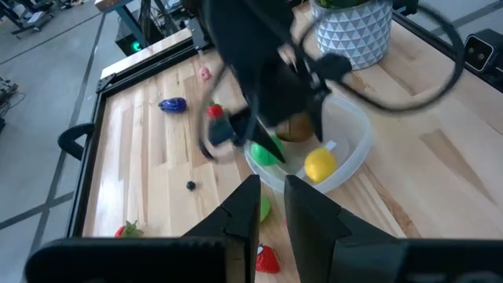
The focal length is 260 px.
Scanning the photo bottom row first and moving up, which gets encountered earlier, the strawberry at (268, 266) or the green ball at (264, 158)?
The strawberry.
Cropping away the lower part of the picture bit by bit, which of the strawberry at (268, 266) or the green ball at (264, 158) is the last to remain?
The green ball.
